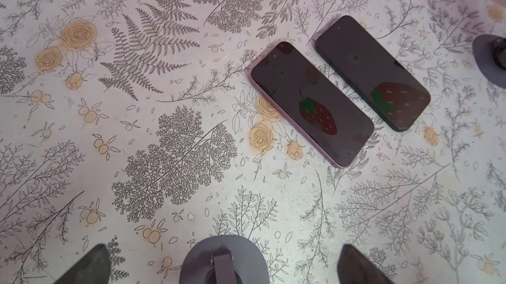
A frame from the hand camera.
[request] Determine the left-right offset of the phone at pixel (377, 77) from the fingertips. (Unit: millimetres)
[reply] right by 179
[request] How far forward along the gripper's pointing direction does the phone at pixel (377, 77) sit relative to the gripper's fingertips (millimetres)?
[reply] 218
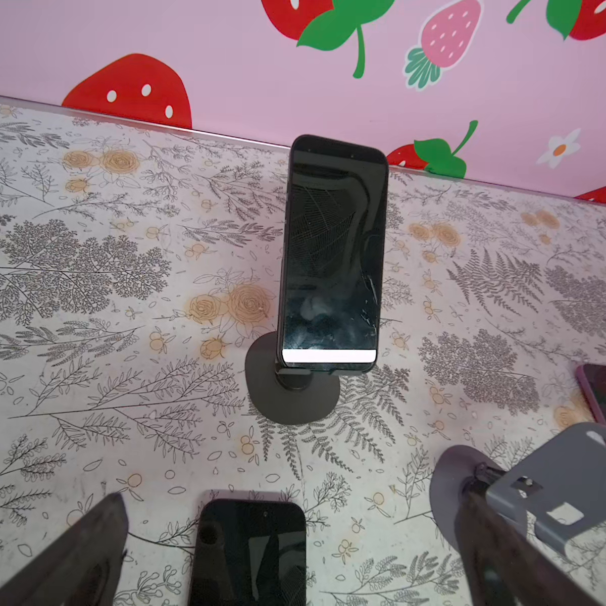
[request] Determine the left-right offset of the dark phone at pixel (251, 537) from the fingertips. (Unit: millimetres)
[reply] left by 28
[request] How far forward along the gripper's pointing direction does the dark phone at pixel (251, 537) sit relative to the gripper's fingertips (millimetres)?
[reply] 72
